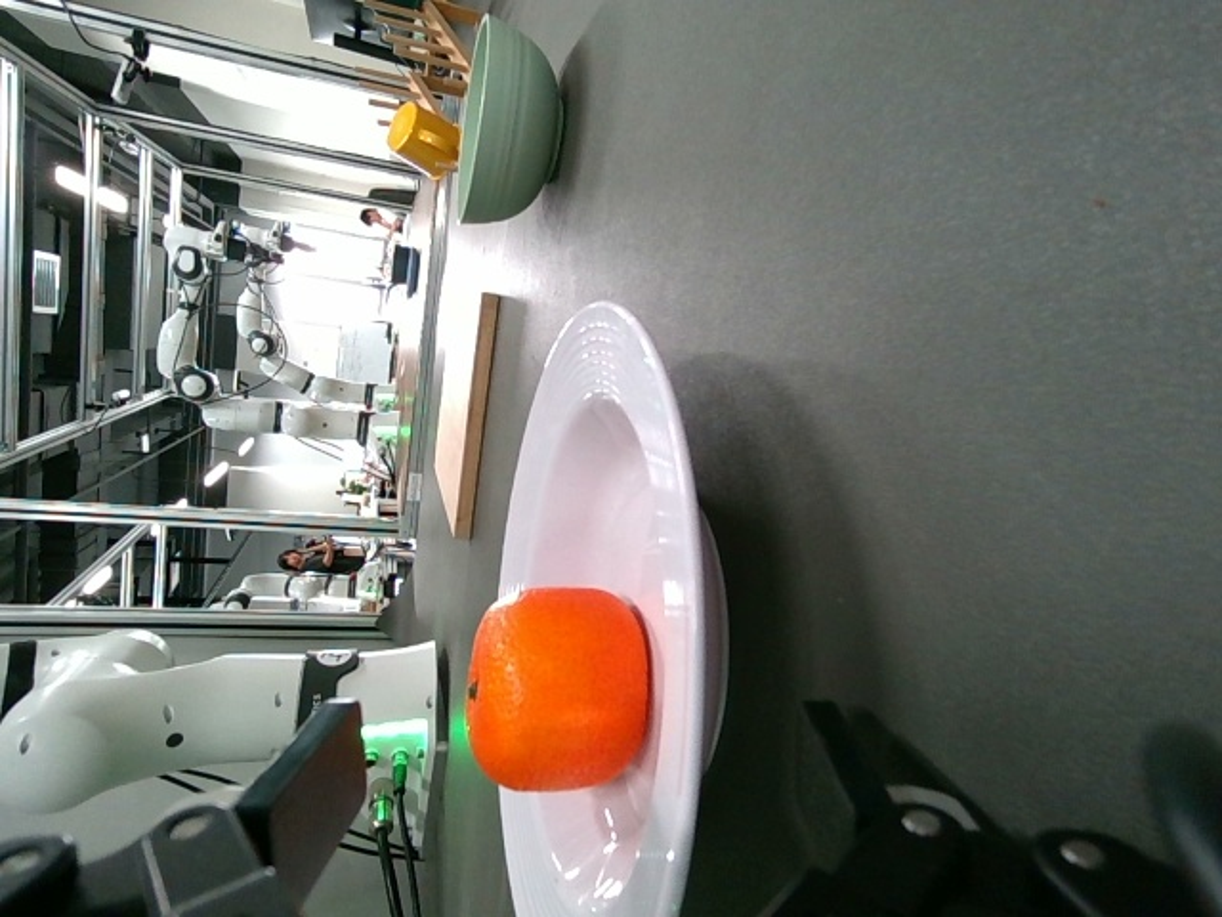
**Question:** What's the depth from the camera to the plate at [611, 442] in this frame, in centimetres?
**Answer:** 27.0cm

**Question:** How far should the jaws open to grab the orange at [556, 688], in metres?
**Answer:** 0.061m

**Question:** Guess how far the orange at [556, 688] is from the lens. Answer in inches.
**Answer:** 9.1in

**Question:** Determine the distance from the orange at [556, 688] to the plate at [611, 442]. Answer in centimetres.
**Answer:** 8.9cm

